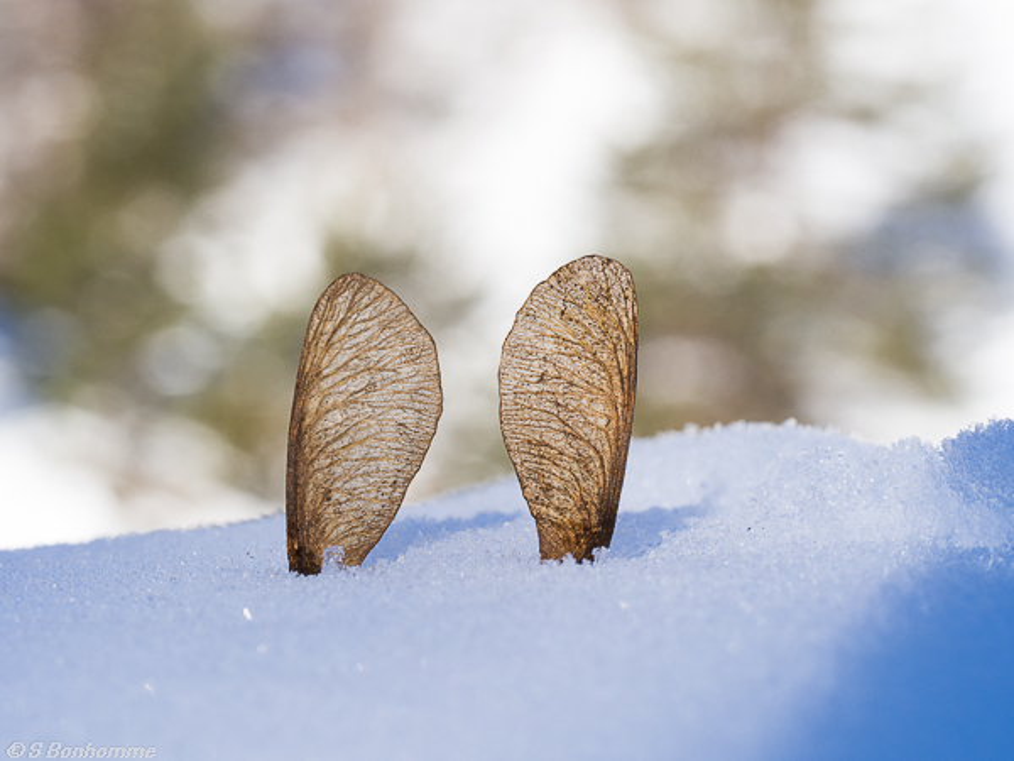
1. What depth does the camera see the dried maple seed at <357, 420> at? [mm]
105 mm
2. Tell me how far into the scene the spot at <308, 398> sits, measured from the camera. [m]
0.105 m
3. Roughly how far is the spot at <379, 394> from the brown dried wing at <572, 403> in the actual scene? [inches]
0.6 in
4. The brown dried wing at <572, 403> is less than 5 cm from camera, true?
no
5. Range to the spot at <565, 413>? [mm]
105 mm
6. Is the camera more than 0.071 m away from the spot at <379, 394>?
yes
